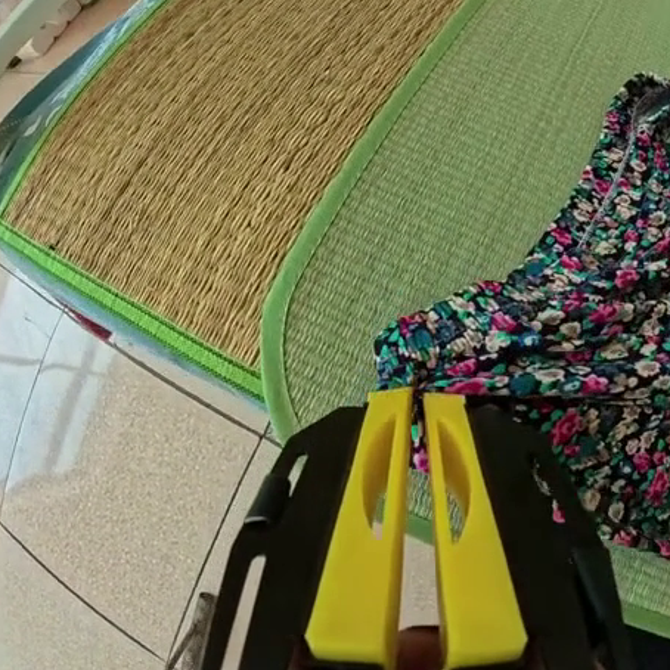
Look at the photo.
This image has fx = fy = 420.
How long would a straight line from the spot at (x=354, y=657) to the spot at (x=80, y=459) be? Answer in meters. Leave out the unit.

1.199

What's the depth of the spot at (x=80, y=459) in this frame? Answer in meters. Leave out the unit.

0.997

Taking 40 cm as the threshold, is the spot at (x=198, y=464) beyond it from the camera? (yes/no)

yes

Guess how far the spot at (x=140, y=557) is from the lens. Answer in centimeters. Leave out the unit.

91.5

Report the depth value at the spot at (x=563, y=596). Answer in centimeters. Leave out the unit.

5.5

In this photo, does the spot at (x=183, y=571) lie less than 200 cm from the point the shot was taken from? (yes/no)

yes

